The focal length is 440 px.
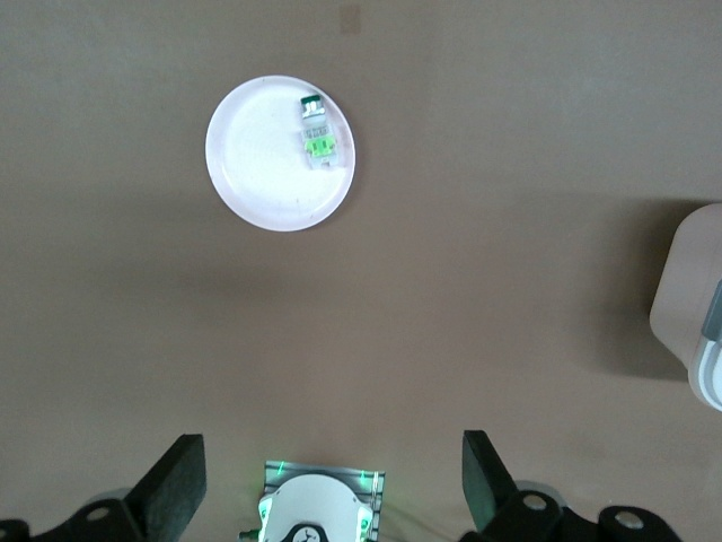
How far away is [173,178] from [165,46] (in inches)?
6.11

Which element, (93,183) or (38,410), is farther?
(38,410)

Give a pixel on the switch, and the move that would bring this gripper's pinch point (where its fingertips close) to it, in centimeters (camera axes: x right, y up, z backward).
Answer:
(317,134), offset (-4.5, 22.8, -34.8)

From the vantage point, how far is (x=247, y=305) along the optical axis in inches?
24.35

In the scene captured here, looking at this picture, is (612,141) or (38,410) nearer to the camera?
(612,141)

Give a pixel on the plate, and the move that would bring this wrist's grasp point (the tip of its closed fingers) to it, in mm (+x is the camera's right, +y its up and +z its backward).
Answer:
(260, 158), offset (-122, 210, -387)

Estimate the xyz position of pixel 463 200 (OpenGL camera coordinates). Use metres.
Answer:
(0.126, 0.097, -0.560)

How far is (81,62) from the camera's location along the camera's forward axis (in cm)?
52.5

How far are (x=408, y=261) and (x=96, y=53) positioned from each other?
460 mm

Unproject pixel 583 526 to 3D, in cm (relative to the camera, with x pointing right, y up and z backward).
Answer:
(5.2, -5.9, -10.2)

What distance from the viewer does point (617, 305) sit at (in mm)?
597

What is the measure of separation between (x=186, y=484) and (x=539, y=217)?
53.2cm

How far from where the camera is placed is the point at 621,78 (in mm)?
508

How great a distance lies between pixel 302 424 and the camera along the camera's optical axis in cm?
67.9

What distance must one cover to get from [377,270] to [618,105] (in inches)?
13.98

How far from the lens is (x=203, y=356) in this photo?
64.7 centimetres

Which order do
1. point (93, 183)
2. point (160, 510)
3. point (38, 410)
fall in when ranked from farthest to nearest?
point (38, 410)
point (93, 183)
point (160, 510)

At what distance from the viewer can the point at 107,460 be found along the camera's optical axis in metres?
0.717

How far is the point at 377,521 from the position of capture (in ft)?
2.414
